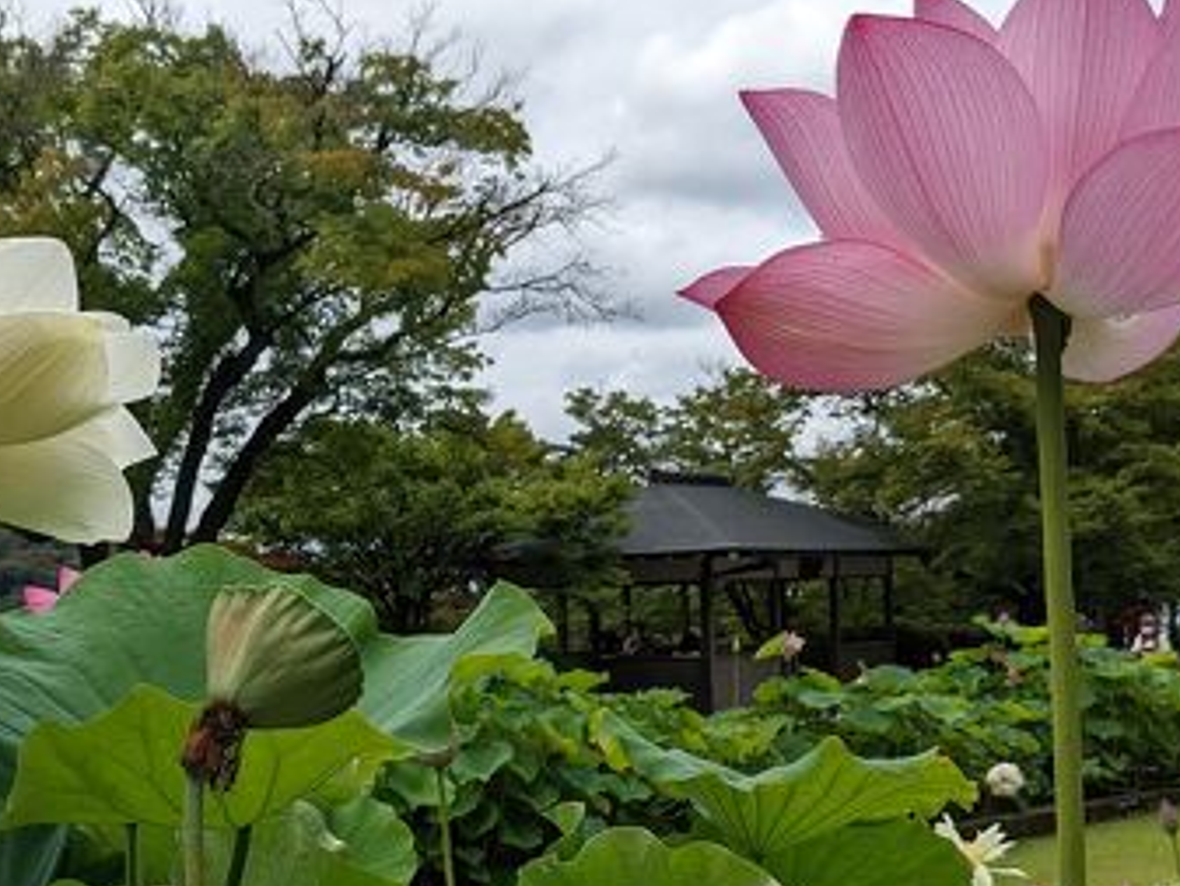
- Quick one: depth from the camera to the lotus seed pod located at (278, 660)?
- 93.7 cm
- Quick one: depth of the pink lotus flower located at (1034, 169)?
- 88.4 cm
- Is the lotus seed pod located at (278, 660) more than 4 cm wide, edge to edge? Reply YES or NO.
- YES
